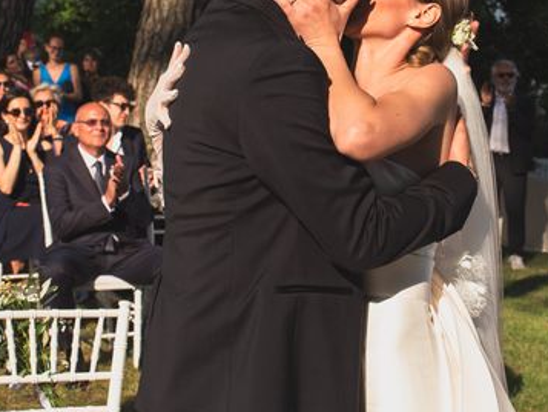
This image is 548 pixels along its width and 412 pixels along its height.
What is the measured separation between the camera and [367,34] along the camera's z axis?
3.12 m

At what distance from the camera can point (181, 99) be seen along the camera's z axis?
276 cm

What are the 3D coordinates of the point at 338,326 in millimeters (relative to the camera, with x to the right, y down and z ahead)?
(127, 237, 2747)

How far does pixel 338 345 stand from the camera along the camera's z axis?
274 centimetres

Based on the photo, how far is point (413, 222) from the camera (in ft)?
8.88

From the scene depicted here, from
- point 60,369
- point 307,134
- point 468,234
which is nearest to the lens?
point 307,134

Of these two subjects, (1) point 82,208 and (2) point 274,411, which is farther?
(1) point 82,208

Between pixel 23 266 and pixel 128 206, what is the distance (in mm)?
1645

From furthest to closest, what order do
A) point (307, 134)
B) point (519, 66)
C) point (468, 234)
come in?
point (519, 66)
point (468, 234)
point (307, 134)

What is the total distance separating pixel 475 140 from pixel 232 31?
82cm

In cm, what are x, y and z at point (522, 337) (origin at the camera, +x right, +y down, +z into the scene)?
(172, 91, 972)

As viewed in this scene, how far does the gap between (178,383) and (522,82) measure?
19.1 metres

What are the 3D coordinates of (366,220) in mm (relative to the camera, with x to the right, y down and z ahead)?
(173, 27, 2627)

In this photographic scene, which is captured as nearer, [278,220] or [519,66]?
[278,220]

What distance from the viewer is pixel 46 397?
19.3ft

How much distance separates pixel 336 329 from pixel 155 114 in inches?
23.3

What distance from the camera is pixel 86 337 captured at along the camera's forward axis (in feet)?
30.4

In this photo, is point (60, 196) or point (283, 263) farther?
point (60, 196)

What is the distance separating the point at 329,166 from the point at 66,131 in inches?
324

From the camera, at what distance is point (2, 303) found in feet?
21.9

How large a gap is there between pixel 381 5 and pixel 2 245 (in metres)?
7.04

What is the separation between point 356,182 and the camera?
263cm

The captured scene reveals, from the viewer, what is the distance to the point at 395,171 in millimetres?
2872
